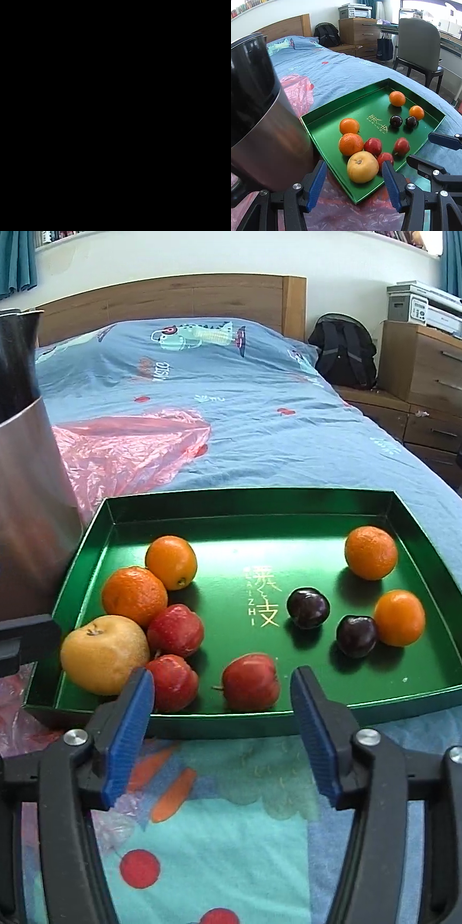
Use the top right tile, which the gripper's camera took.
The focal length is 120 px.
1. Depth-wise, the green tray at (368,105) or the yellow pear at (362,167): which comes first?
The yellow pear.
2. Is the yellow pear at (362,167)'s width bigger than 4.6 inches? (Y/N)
N.
